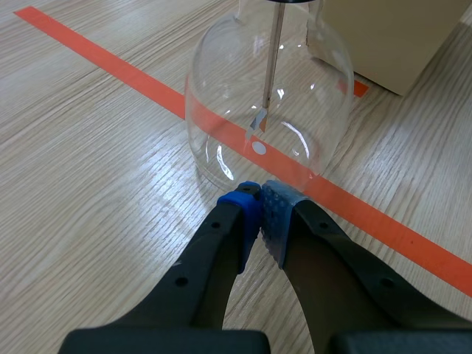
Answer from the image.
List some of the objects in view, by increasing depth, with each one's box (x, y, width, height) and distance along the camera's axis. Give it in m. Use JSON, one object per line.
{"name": "orange tape strip", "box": [15, 7, 457, 289], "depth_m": 0.169}
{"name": "cardboard box", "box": [322, 0, 150, 95], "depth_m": 0.228}
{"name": "orange tape strip", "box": [353, 80, 16, 17], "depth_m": 0.255}

